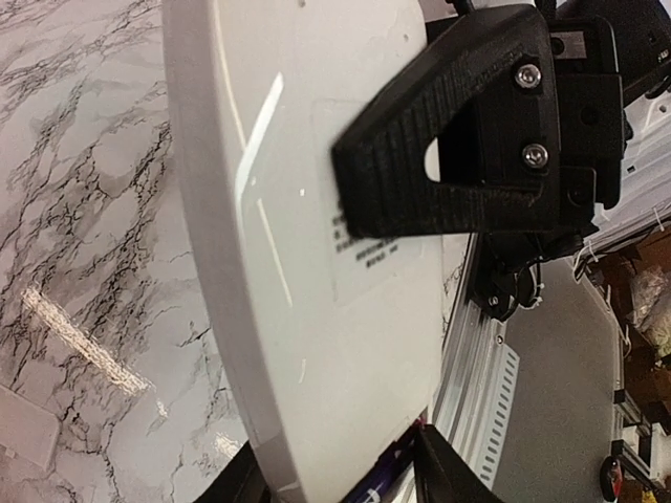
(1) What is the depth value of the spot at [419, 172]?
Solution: 5.5 cm
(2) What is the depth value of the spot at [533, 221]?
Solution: 8.5 cm
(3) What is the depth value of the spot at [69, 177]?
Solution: 20.8 cm
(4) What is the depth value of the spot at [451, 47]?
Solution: 5.9 cm
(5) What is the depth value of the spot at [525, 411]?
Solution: 36.6 cm
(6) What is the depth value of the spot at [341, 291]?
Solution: 5.4 cm
